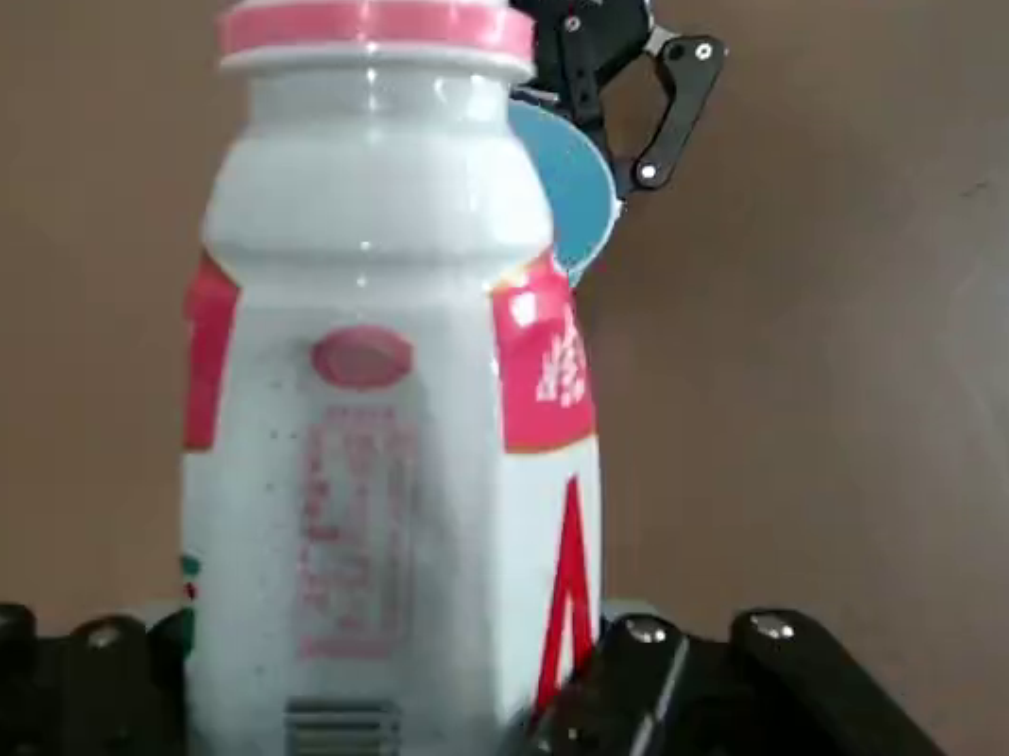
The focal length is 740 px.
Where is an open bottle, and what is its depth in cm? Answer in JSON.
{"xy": [363, 322], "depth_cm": 8.3}
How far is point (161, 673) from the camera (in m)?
0.096
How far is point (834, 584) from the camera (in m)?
0.264
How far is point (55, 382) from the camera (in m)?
0.276
